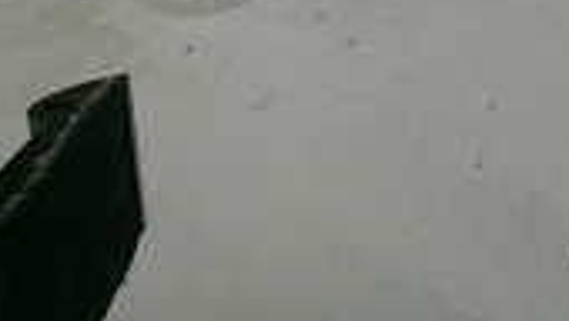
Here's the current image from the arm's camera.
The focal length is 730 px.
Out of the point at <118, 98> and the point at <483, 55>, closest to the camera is the point at <118, 98>.
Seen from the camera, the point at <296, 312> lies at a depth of 5.6 inches.
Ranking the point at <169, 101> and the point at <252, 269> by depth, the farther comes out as the point at <169, 101>.
